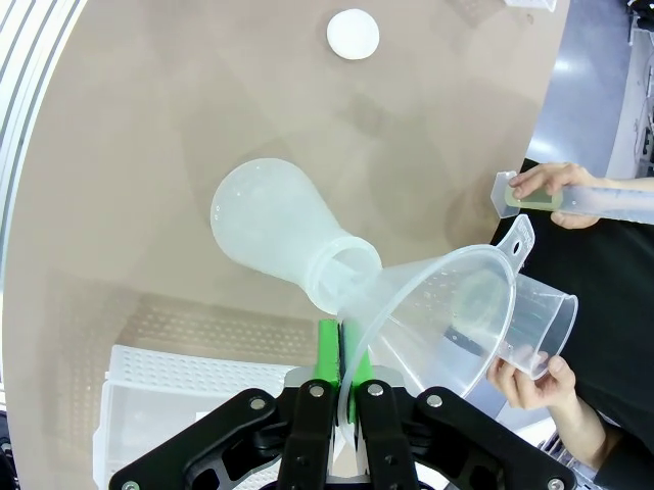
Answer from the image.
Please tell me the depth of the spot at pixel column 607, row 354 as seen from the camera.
Approx. 41.5 cm
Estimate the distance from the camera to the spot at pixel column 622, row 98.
Approx. 252.3 cm
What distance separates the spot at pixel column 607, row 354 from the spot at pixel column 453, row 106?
Approx. 41.6 cm
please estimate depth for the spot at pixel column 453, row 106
Approx. 41.9 cm
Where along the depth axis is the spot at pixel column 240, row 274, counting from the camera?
Approx. 36.2 cm
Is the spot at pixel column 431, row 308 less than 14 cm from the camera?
No
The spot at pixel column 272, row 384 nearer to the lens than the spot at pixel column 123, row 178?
No
